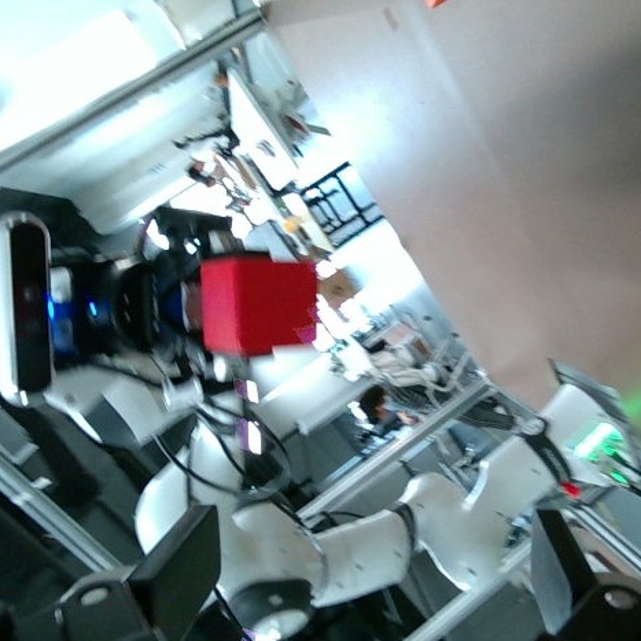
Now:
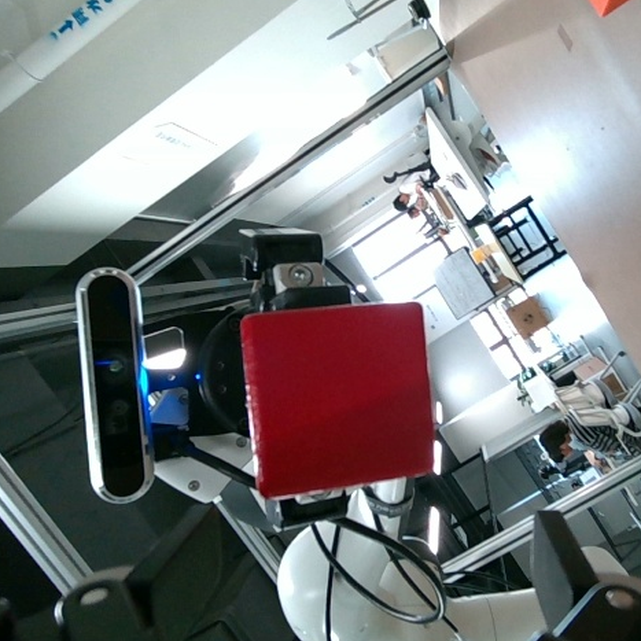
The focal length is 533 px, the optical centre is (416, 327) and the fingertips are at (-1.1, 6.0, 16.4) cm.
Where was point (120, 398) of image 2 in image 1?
[33, 317]
